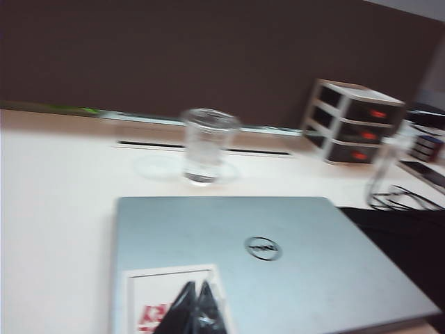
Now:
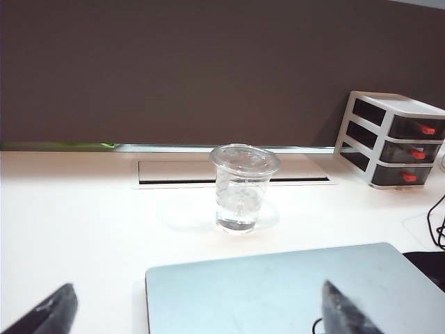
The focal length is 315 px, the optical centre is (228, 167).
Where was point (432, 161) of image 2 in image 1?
[380, 143]
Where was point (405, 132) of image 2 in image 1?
[359, 115]
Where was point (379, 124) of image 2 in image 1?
[337, 107]
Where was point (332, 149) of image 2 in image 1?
[299, 132]
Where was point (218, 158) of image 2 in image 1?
[189, 117]
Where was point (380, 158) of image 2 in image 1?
[335, 137]
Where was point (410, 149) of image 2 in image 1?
[362, 130]
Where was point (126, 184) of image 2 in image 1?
[107, 143]
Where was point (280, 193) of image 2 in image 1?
[244, 161]
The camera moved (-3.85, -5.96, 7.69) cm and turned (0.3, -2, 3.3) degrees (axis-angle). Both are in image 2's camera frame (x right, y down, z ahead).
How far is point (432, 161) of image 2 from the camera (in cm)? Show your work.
Match in image 1: (380, 143)
Lens distortion: small
With the camera's turn undone = (380, 143) rotated by (-0.3, 2, -3.3) degrees = (392, 135)
Disparity in x = 392 - 432 = -40 px
Pixels from centre = 392 - 228 = 164 px
Depth = (focal length * move right - pixels from centre * move ahead) / disparity = (315 * (-3.85) - 164 * 7.69) / (-40) = (-1212.75 - 1261.16) / (-40) = -2473.91 / (-40) = 61.8 cm
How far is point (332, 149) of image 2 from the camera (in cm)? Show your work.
Match in image 1: (299, 132)
Lens distortion: small
With the camera's turn undone = (299, 132) rotated by (-0.3, 2, -3.3) degrees = (308, 129)
Disparity in x = 308 - 332 = -24 px
Pixels from centre = 308 - 228 = 80 px
Depth = (focal length * move right - pixels from centre * move ahead) / disparity = (315 * (-3.85) - 80 * 7.69) / (-24) = (-1212.75 - 615.2) / (-24) = -1827.95 / (-24) = 76.2 cm
